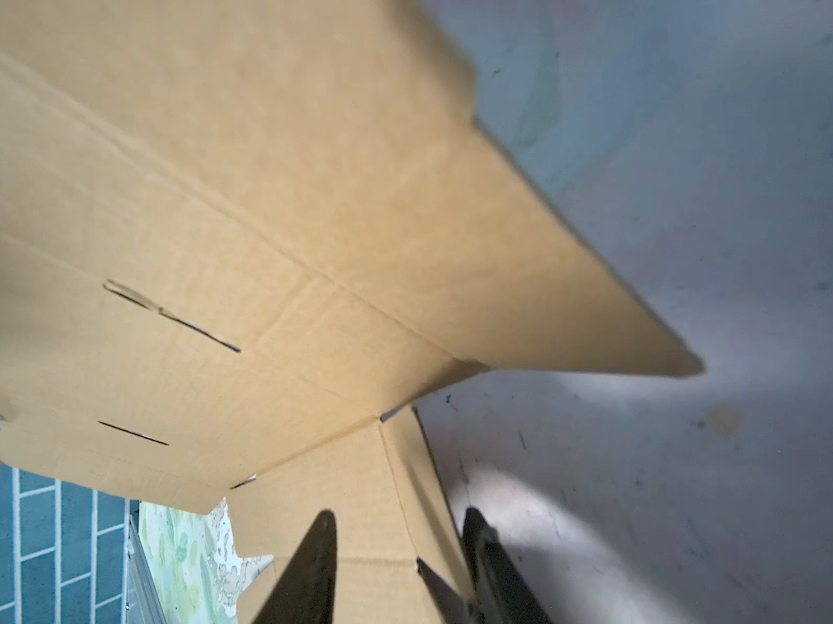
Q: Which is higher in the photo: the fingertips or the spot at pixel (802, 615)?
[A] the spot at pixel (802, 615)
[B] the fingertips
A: [B] the fingertips
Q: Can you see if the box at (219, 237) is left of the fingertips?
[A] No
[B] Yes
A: [B] Yes
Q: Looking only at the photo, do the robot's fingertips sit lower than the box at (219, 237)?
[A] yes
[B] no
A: [A] yes
